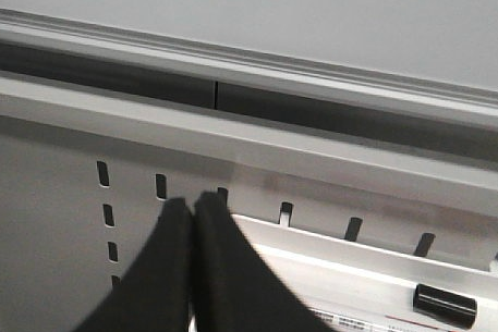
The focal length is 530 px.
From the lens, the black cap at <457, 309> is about 31.1 cm away.
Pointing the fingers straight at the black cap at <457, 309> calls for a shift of 15.2 cm to the right and 15.7 cm down.
